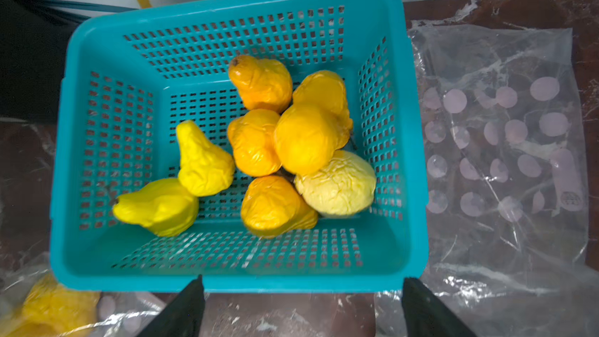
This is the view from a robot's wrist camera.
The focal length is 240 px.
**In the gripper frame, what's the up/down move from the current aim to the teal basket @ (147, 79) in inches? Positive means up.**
0.9

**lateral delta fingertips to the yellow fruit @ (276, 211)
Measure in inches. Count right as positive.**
-1.1

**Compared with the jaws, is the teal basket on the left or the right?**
left

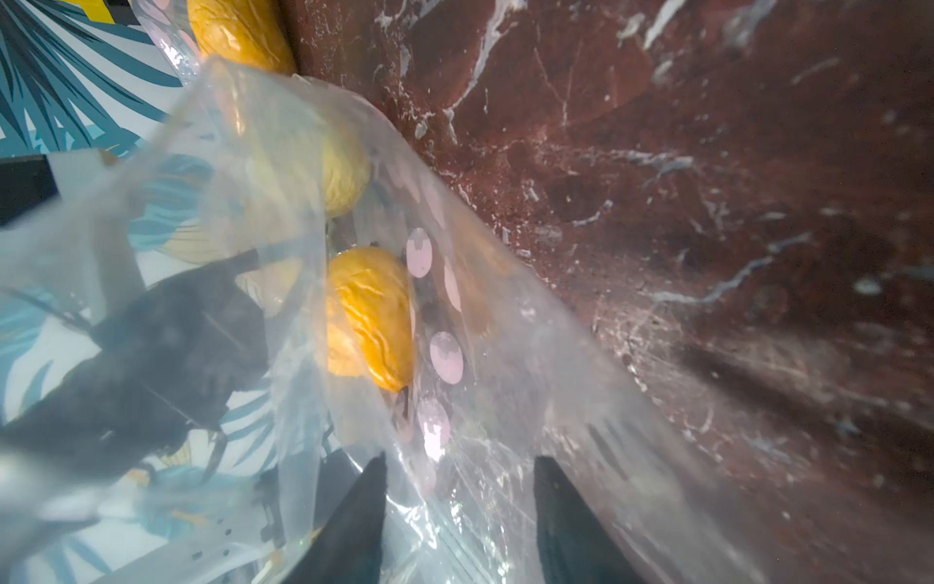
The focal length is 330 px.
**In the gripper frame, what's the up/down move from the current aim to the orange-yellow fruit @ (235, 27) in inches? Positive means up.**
5.7

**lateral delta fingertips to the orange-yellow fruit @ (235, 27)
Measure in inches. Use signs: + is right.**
-7.2

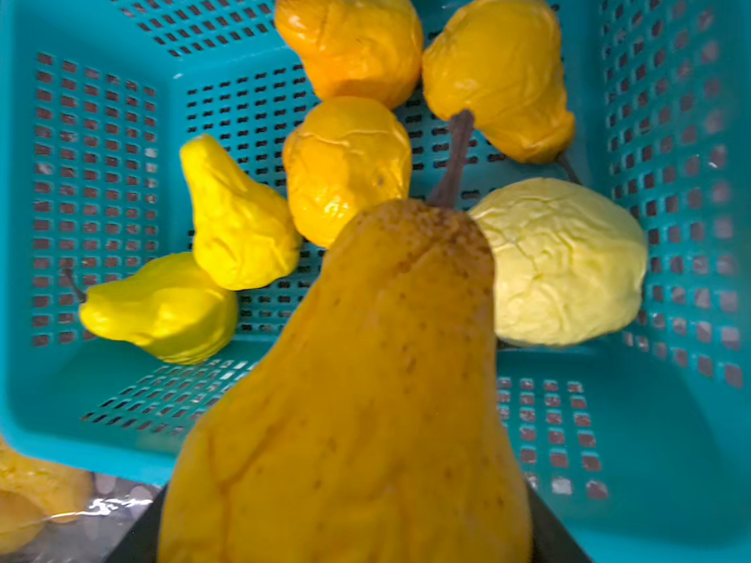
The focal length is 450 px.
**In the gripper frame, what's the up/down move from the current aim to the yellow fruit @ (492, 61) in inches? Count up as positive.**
2.6

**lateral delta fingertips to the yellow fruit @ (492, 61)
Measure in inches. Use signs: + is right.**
2.5

